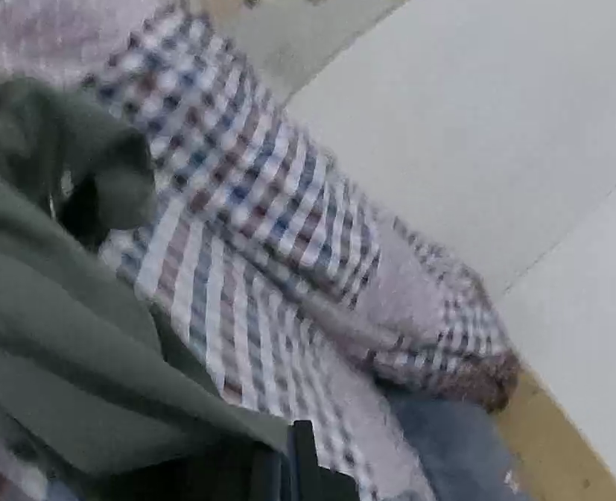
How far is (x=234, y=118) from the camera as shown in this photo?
0.77 m

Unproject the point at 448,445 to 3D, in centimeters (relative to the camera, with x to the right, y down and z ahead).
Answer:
(34.8, 45.9, 99.7)

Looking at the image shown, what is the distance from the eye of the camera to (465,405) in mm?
1143

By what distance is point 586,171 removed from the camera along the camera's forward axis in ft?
5.02

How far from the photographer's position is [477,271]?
1.60 meters

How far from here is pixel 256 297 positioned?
74.3cm

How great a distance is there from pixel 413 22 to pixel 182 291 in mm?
1100

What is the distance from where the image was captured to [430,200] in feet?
4.76

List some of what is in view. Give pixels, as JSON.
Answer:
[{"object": "grey-green garment", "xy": [51, 322]}]

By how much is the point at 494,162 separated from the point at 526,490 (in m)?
1.02

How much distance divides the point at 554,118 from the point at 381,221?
2.973 ft

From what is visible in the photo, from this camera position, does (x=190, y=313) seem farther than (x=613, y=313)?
No

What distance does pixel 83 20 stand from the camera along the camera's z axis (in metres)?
0.59

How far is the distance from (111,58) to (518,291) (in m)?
1.56

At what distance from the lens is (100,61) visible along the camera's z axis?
61.6cm

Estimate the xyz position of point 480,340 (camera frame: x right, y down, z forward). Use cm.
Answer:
(44.3, 21.7, 109.4)

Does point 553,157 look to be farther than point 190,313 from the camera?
Yes

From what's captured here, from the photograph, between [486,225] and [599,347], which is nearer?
[599,347]
